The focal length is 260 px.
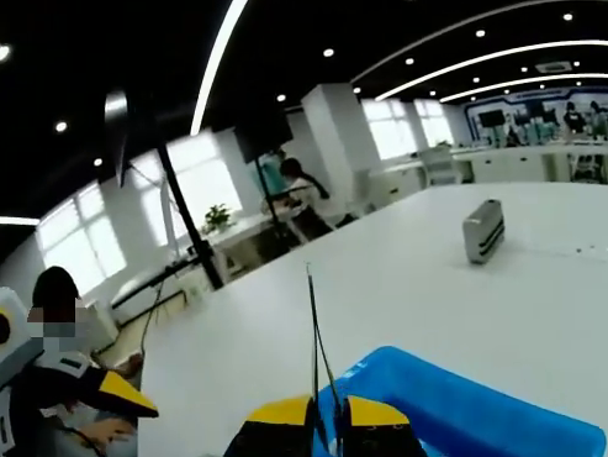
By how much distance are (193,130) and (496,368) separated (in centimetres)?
461.0

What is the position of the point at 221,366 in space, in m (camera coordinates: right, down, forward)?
(-0.114, 0.177, 0.299)

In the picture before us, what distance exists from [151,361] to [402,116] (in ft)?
20.786

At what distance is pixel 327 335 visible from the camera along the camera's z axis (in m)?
0.291

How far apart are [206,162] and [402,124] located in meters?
4.260

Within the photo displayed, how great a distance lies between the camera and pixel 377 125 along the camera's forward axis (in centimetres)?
512.3

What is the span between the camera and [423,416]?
0.427 ft

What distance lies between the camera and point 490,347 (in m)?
0.169

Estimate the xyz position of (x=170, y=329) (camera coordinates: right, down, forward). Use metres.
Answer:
(-0.307, 0.213, 0.503)

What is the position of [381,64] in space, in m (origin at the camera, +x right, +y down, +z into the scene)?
(1.220, -2.868, 3.696)

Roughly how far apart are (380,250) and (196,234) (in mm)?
599

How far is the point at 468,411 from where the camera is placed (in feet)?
0.325

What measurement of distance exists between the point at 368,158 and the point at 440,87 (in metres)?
3.278

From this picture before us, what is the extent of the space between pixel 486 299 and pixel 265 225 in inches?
78.95

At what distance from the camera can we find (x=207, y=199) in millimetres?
4219

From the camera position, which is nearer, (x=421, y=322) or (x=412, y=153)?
(x=421, y=322)

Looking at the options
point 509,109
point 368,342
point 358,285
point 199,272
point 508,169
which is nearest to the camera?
point 368,342

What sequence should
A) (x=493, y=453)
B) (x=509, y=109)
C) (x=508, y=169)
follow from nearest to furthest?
(x=493, y=453)
(x=508, y=169)
(x=509, y=109)

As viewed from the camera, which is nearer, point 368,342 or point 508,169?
point 368,342

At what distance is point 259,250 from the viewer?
10.528ft

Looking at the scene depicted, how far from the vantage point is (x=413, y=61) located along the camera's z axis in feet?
11.840

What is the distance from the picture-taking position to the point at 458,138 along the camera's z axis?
5.500 meters

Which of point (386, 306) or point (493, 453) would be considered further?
point (386, 306)
